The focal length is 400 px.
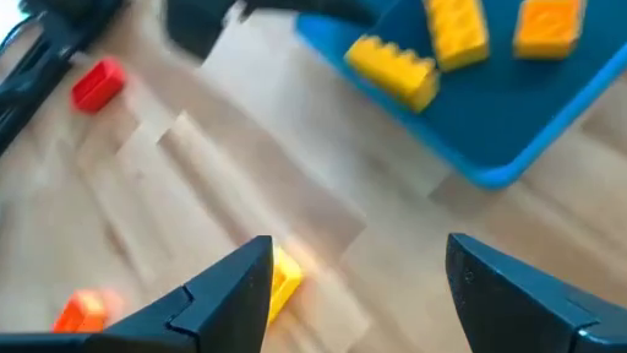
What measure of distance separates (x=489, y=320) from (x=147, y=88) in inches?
17.35

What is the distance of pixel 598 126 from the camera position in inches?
9.47

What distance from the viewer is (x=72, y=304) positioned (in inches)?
14.22

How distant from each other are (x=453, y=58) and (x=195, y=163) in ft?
0.796

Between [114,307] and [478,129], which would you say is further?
[114,307]

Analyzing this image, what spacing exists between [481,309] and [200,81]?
1.243 ft

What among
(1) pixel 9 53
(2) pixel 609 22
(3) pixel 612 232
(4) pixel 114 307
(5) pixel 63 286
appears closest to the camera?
(3) pixel 612 232

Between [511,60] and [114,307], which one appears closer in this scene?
[511,60]

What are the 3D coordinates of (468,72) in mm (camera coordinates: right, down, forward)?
(113, -76, 287)

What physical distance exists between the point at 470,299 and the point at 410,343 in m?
0.182

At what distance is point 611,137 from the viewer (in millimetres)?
236

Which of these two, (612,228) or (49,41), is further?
(49,41)

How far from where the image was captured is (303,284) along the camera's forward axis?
0.964 feet

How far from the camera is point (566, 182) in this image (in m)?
0.239

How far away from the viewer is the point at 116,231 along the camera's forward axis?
396mm

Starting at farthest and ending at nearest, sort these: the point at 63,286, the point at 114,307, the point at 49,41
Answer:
the point at 49,41
the point at 63,286
the point at 114,307

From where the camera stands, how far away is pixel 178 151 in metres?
0.392

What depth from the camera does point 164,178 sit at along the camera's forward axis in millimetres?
388

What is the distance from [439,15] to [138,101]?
32.5cm

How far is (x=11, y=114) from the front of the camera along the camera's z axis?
0.519m

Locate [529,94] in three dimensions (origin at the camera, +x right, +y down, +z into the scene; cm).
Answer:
(14.6, -5.5, 26.3)

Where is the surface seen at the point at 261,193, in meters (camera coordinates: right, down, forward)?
(-0.043, 0.014, 0.334)

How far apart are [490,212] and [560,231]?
0.041m
